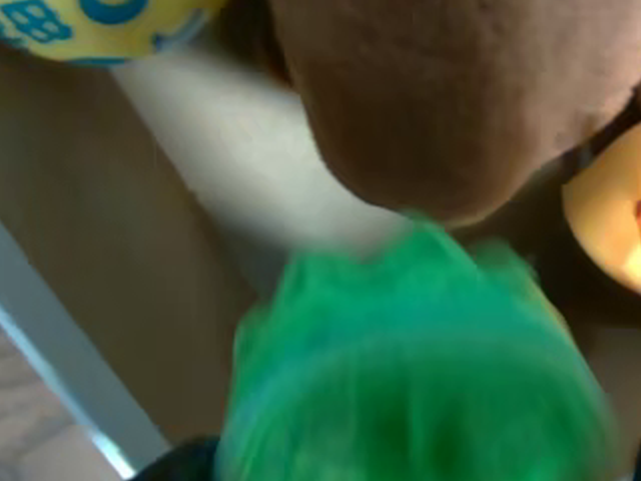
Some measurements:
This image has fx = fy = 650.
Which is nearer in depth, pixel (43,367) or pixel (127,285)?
pixel (43,367)

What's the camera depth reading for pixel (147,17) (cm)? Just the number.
12.3

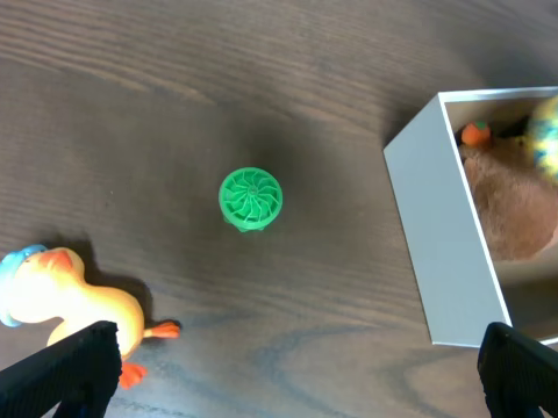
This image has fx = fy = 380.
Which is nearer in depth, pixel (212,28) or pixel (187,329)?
pixel (187,329)

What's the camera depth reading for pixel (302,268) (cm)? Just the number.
32.4

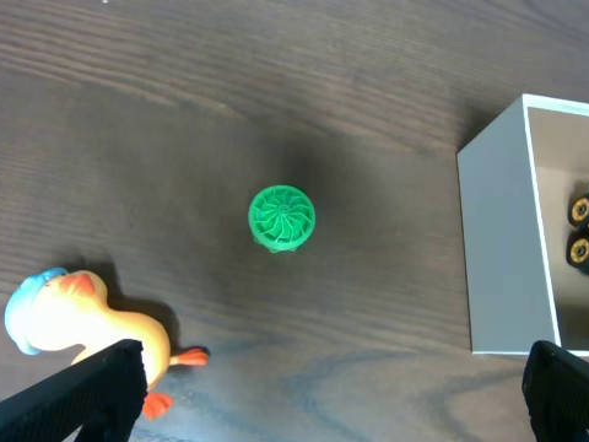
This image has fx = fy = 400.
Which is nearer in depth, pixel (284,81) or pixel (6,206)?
pixel (6,206)

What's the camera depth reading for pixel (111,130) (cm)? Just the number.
34.4

